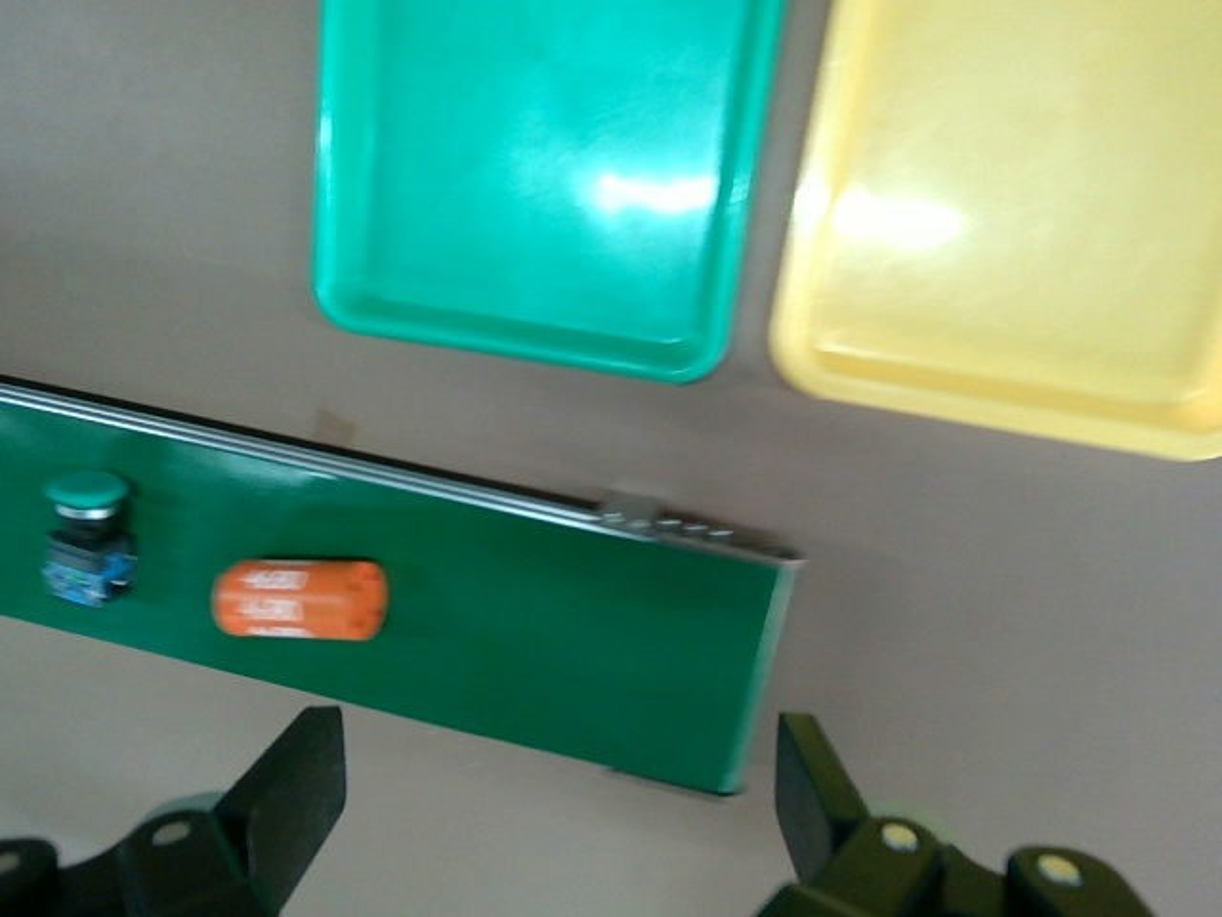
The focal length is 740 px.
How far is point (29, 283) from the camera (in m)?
0.502
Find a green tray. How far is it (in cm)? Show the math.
Pixel: (537, 163)
Endpoints: (318, 172), (749, 192)
Span in pixels = sqrt((749 - 318)^2 + (192 - 172)^2) = 431 px
True span: about 25.0 cm
Depth = focal length * true span / span in pixels = 740 * 25.0 / 431 = 42.9 cm
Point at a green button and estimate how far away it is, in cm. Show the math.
Pixel: (83, 488)
Endpoints: (44, 490), (128, 490)
Span in pixels = 128 - 44 = 84 px
True span: about 4.8 cm
Depth = focal length * true span / span in pixels = 740 * 4.8 / 84 = 42.3 cm
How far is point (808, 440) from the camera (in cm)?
44.8
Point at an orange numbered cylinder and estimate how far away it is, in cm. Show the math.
Pixel: (325, 600)
Endpoints: (212, 597), (386, 601)
Span in pixels = sqrt((386 - 212)^2 + (601 - 597)^2) = 174 px
True span: about 9.7 cm
Depth = focal length * true span / span in pixels = 740 * 9.7 / 174 = 41.3 cm
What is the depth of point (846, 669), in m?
0.480
